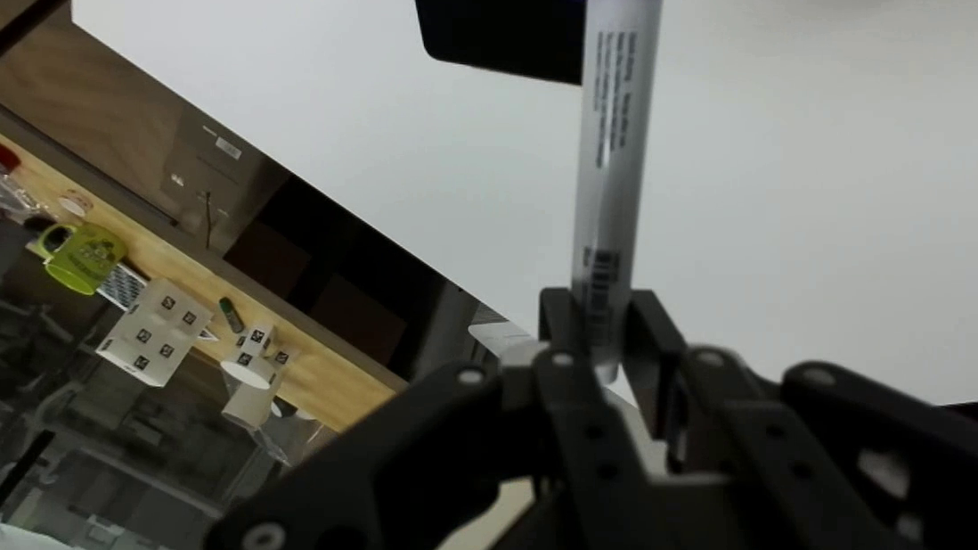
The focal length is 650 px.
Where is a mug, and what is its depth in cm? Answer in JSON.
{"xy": [83, 260], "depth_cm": 115.2}
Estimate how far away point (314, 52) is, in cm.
51.9
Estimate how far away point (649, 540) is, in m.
0.074
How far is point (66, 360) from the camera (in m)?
4.259
